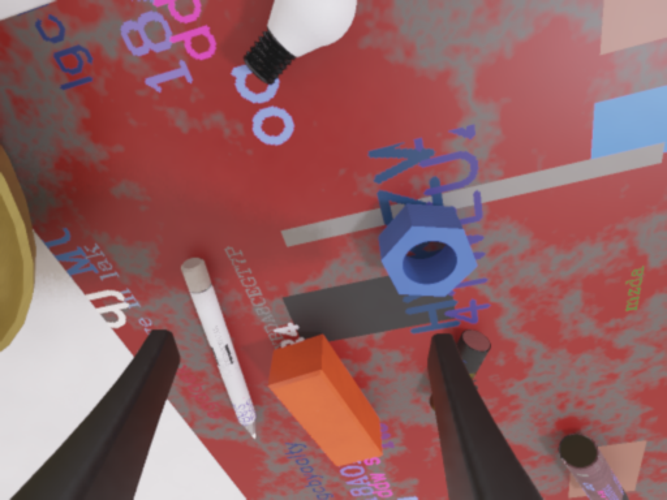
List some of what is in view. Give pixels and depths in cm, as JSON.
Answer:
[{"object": "bulb", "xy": [297, 34], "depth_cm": 11.7}, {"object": "pen", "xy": [219, 340], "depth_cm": 20.0}, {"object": "block", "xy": [326, 400], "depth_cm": 20.0}, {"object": "battery", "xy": [590, 468], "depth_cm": 23.8}, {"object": "nut", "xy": [434, 267], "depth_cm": 17.7}]

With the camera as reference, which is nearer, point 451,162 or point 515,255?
point 451,162

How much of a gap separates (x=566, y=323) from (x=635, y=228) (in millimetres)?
54

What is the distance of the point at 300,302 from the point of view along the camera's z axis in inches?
7.81

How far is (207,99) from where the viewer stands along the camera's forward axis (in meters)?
0.146

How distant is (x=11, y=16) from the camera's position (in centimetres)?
13.4

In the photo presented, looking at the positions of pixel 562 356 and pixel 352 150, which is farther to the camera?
pixel 562 356

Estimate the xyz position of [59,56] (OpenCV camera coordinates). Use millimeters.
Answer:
(-89, -63, 139)

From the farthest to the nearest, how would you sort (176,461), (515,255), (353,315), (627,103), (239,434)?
(176,461) > (239,434) > (353,315) > (515,255) > (627,103)

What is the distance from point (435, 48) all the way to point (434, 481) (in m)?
0.269

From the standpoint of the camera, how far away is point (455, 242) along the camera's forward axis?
0.519 feet

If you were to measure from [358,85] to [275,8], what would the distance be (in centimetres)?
3.7

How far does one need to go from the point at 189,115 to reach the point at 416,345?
146 mm

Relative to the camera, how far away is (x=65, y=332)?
21.3cm

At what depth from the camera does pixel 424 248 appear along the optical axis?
180 mm

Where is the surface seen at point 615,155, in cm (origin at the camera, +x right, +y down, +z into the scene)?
(10.3, -3.4, 15.6)

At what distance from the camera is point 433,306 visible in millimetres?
199

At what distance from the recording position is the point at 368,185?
0.164 m
